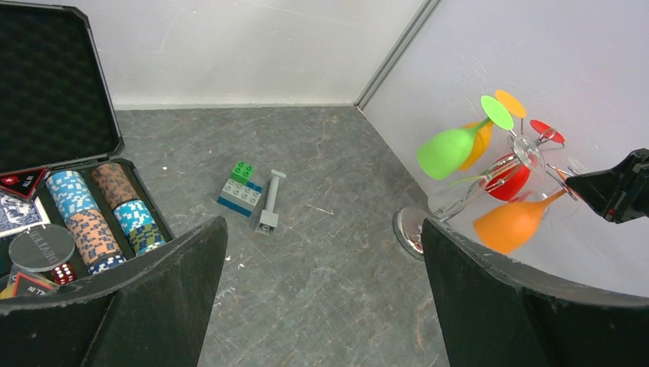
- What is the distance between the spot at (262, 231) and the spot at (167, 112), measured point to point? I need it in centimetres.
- Approximately 31.9 cm.
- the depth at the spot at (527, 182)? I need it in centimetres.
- Somewhere near 78.3 cm.
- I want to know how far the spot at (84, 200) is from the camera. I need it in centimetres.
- 42.3 cm from the camera.
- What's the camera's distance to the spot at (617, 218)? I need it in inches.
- Around 16.8 in.
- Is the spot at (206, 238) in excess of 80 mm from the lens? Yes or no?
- Yes
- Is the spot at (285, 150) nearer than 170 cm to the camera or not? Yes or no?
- Yes
